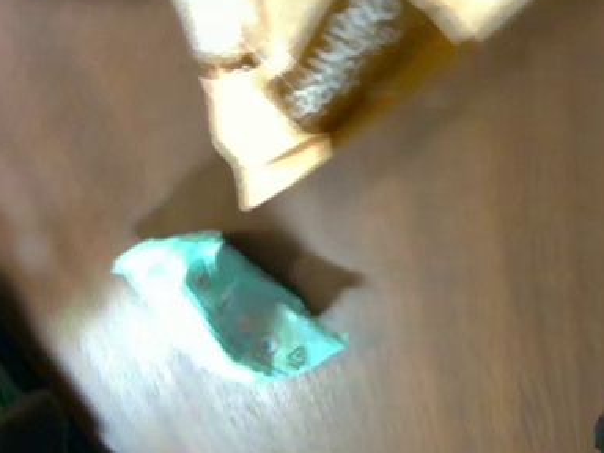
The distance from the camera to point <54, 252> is 0.31 m.
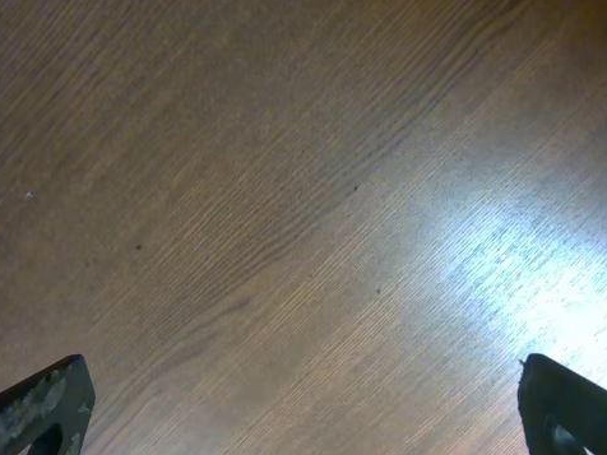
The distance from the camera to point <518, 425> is 0.35 m.
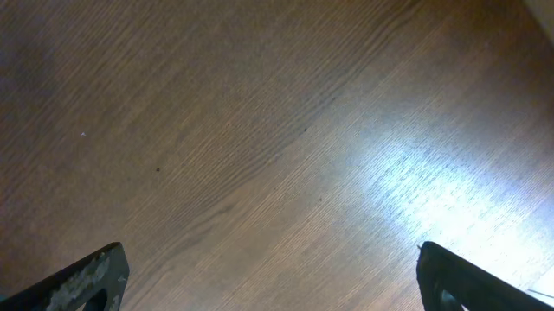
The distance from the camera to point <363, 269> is 0.34 m.
